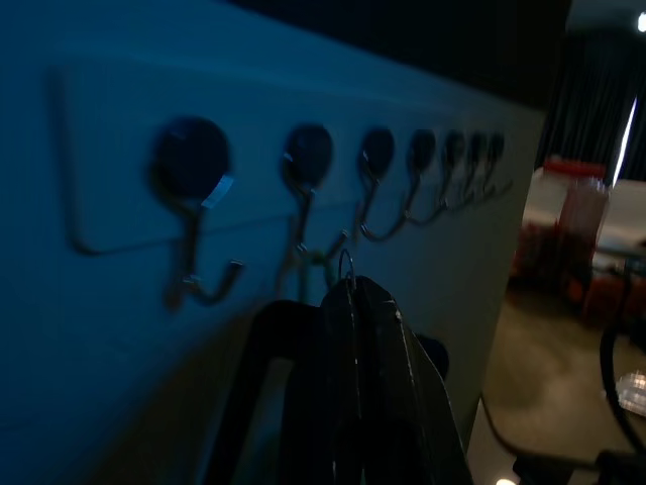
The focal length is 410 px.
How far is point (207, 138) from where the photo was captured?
10.5 cm

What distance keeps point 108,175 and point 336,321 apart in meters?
0.061

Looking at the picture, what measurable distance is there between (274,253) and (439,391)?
84mm

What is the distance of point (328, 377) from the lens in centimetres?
7.3

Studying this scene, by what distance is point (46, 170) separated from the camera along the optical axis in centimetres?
8.2

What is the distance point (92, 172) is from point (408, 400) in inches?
3.16

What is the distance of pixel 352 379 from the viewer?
7.3 centimetres

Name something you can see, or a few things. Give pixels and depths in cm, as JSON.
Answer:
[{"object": "hooks", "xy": [192, 202], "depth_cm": 10.8}]

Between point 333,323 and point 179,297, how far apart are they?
5.2cm

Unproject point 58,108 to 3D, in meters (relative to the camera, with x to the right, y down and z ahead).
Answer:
(-0.053, -0.028, 0.081)

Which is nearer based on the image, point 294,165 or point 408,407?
point 408,407

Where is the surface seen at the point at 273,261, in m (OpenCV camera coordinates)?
(-0.017, 0.006, 0.144)

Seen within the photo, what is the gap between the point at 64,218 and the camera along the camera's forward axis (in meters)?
0.087

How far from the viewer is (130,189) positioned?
0.095m

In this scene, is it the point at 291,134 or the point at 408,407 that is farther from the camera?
the point at 291,134

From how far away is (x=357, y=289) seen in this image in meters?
0.099

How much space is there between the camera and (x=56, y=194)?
0.085 metres

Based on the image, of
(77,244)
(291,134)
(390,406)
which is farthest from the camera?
(291,134)
